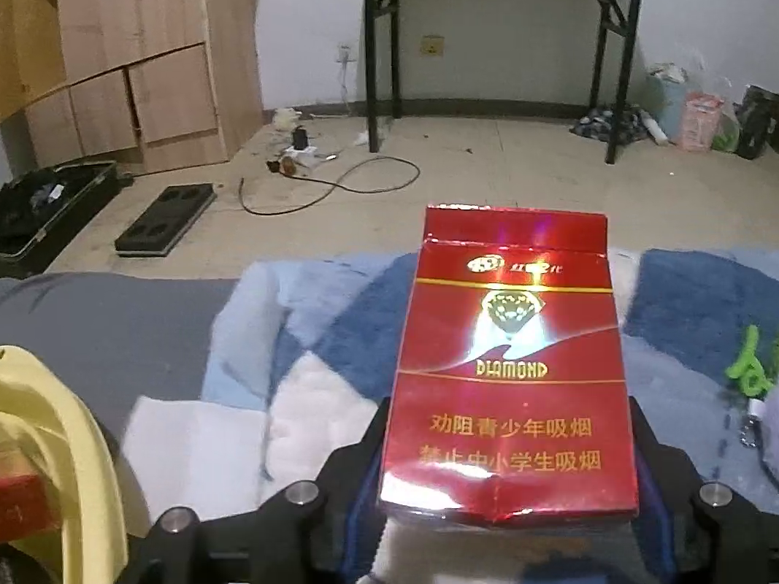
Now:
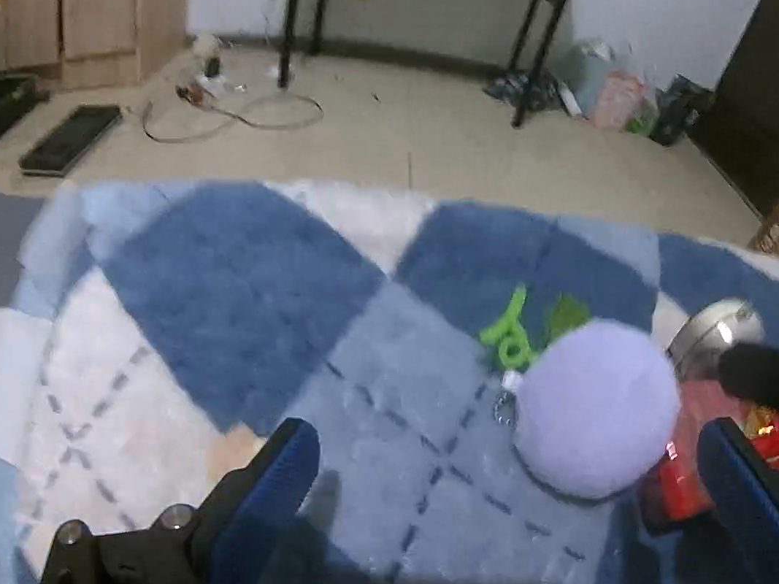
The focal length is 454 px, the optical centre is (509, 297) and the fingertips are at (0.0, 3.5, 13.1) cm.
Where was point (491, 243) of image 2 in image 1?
[697, 287]
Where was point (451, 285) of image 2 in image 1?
[678, 330]
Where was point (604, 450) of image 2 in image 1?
out of view
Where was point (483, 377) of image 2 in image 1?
[726, 409]
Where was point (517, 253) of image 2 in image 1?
[720, 293]
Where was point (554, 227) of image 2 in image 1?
[736, 264]
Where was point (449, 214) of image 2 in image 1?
[655, 266]
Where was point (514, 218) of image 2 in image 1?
[704, 261]
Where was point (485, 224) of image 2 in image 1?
[687, 271]
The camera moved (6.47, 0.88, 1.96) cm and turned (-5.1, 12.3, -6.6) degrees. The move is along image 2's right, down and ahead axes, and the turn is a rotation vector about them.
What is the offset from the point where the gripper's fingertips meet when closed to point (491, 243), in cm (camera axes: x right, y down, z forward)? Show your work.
Match in image 1: (697, 287)
Lens distortion: too large to triangulate
Depth by eye ~ 24.0 cm
Right of the camera = (x - centre x) * depth / focal length = (491 - 509) * 24.0 / 454 = -1.0 cm
Down from the camera = (y - centre y) * depth / focal length = (243 - 297) * 24.0 / 454 = -2.9 cm
Offset = (right, down, depth) - fingertips = (-1.0, -2.9, 24.0) - (0.0, 3.5, 13.1) = (-1.0, -6.4, 10.9) cm
Is that point where the fingertips would close? no
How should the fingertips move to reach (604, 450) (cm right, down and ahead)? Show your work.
Match in image 1: out of view, so can't triangulate
Depth by eye ~ 14.5 cm
Right of the camera ~ 3.2 cm
Down from the camera ~ 5.2 cm
Offset = (right, down, depth) - fingertips = (3.2, 5.2, 14.5) - (0.0, 3.5, 13.1) = (3.2, 1.7, 1.4) cm
Is that point where the fingertips would close? no
